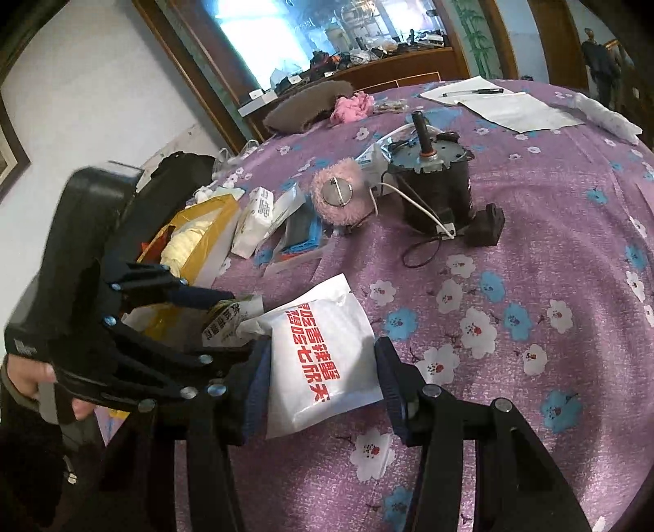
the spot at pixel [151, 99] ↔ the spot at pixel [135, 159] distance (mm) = 465
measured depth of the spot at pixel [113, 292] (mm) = 119
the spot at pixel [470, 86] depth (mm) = 359
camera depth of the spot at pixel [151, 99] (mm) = 1057
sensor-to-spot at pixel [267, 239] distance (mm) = 259
